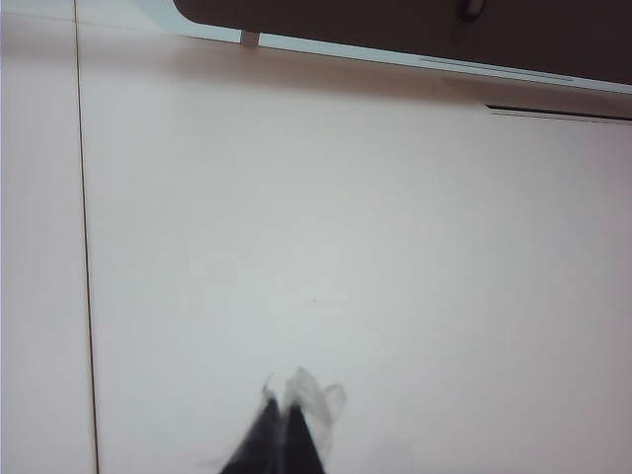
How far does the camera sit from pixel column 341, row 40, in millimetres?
About 628 millimetres
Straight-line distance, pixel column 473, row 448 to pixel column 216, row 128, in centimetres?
About 32.4 centimetres
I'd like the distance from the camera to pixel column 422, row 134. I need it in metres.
About 0.515 metres
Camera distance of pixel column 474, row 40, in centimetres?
About 70.8 centimetres
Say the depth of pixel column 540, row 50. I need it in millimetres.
About 772 millimetres
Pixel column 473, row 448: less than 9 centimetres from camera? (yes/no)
No
